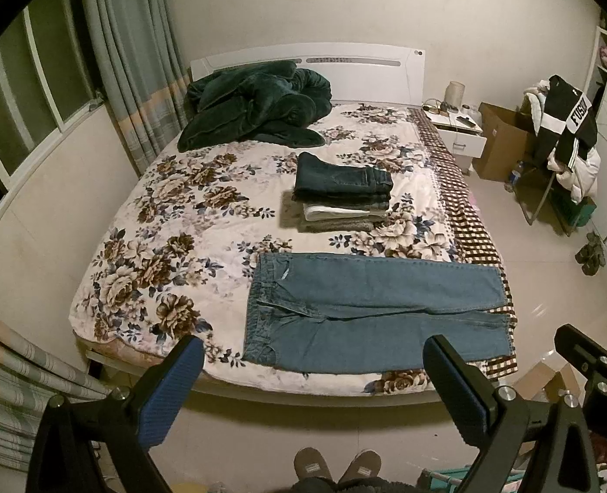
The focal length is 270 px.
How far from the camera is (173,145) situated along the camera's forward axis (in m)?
1.472

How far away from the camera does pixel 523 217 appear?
1.567 m

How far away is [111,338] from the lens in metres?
0.714

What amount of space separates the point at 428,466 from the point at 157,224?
1.542 metres

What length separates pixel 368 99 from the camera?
1.766m

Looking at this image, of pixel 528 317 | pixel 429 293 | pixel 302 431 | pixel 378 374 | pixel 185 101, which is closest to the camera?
pixel 378 374

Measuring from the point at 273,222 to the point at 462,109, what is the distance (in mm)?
1885

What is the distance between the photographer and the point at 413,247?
86.2 centimetres

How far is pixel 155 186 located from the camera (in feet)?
3.969

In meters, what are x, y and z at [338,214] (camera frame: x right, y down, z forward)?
(0.116, -0.107, 0.879)

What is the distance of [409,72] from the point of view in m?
1.559

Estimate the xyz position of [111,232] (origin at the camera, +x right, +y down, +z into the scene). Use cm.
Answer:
(-90.9, -7.7, 102.6)

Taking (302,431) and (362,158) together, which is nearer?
(302,431)

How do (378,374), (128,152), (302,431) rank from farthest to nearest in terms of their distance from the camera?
(128,152), (302,431), (378,374)

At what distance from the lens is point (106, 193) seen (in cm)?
122.2

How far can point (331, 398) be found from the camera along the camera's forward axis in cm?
65.8

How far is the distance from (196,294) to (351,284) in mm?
498

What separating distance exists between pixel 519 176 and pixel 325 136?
5.485 feet

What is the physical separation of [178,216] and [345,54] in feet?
5.165

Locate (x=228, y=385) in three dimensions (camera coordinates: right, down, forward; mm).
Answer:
(-219, 396, 667)

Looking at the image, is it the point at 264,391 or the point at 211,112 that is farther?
the point at 211,112

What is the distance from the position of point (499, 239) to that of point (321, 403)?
62.04 inches
